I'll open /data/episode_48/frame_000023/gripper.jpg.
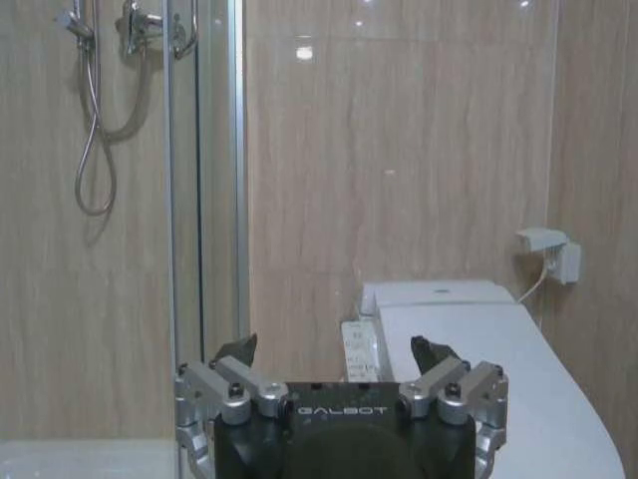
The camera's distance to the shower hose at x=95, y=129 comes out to 103.5 cm.
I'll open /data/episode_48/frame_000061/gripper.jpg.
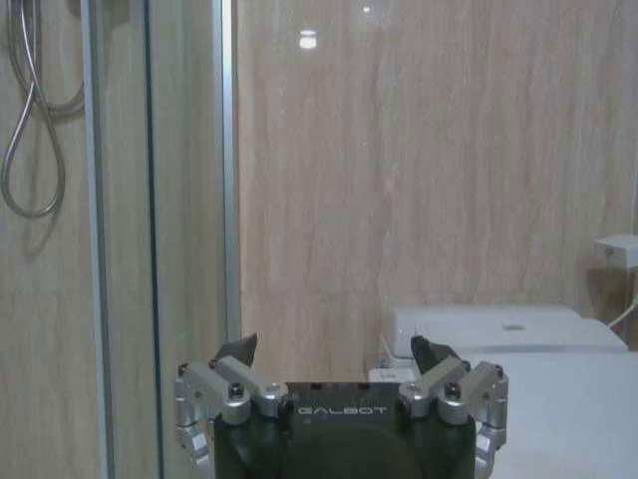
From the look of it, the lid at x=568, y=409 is 48.3 cm from the camera.
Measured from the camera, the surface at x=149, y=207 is 42.7 cm away.
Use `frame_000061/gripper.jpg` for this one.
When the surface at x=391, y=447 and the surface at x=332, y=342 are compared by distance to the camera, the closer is the surface at x=391, y=447.
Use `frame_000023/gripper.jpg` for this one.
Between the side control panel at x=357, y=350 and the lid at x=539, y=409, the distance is 38.5 cm.
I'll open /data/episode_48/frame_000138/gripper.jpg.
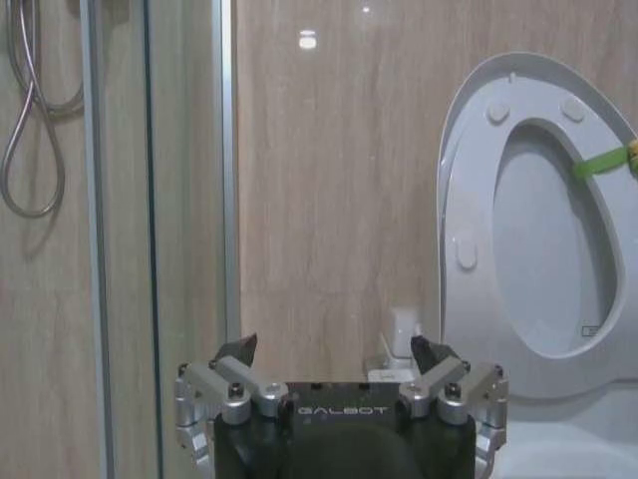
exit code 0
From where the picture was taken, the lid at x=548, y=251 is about 58.0 cm away.
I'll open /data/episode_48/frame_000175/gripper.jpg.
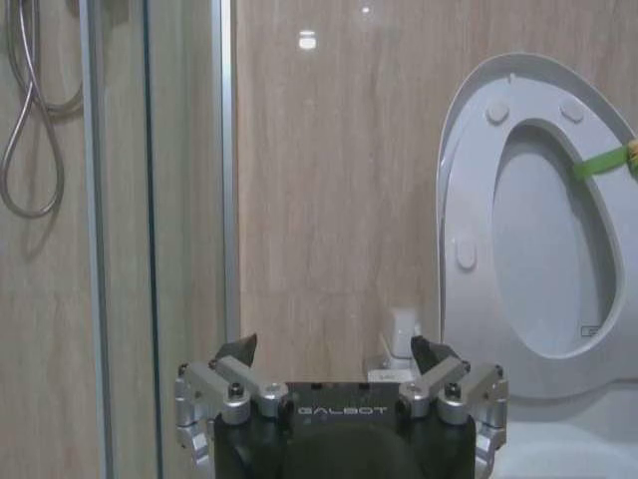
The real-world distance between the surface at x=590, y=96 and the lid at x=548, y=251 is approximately 22.5 cm.
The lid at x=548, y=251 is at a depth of 58.0 cm.
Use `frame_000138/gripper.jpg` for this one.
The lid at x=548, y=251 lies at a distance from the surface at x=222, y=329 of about 68.8 cm.
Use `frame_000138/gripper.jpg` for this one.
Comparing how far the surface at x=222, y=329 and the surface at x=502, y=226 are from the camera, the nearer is the surface at x=502, y=226.
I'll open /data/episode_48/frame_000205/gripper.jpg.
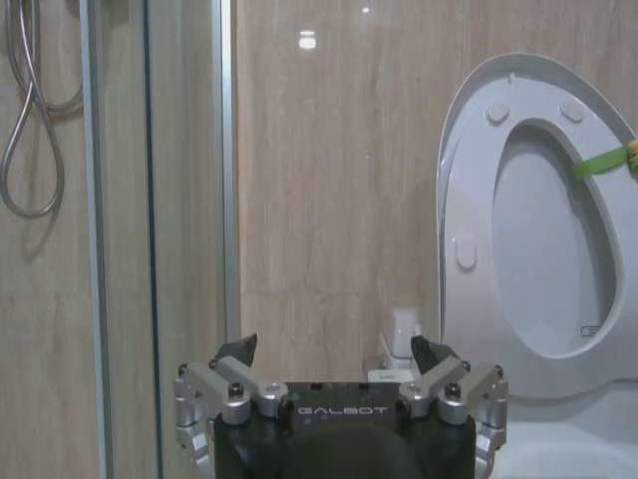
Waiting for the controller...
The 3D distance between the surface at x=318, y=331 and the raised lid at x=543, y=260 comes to 49.1 cm.
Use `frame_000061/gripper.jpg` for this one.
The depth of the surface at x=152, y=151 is 43.9 cm.
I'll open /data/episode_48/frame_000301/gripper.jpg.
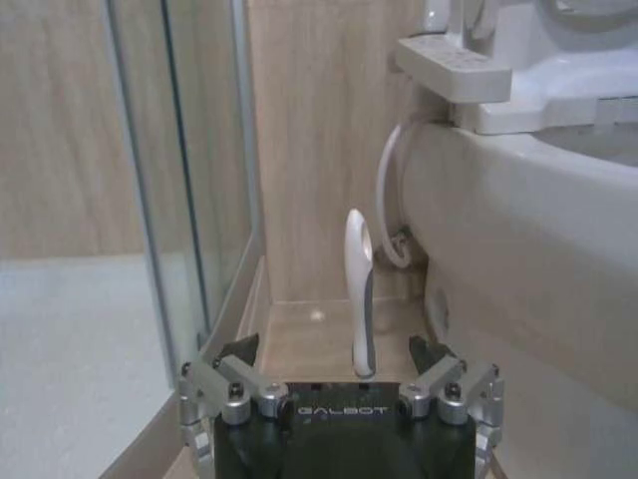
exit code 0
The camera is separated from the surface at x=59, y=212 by 85.2 cm.
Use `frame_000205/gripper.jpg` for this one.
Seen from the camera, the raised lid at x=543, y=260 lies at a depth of 57.9 cm.
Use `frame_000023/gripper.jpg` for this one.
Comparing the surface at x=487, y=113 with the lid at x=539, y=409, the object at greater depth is the surface at x=487, y=113.
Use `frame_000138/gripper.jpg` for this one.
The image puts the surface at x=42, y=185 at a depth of 80.3 cm.
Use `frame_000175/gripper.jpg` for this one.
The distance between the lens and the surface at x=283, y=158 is 81.7 cm.
